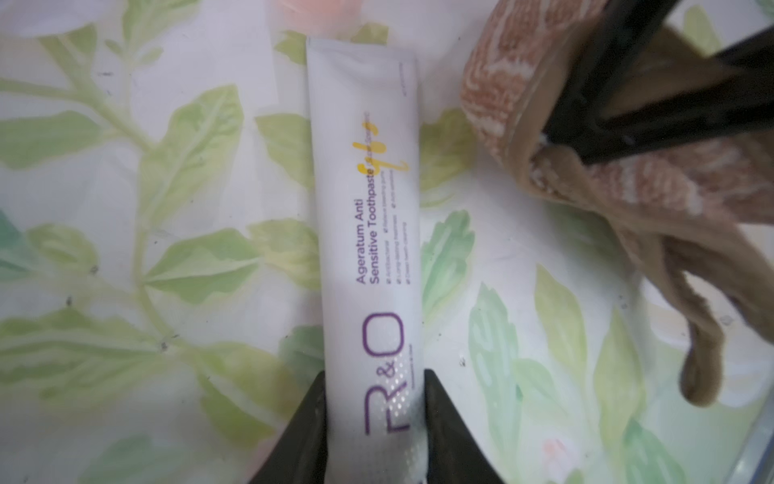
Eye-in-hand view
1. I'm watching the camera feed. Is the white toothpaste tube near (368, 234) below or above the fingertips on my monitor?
Above.
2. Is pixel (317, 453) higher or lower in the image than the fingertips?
Lower.
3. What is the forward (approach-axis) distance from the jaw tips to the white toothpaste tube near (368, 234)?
0.020 m.
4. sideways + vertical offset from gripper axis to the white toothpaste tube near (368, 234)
Left 0.005 m, then up 0.047 m.
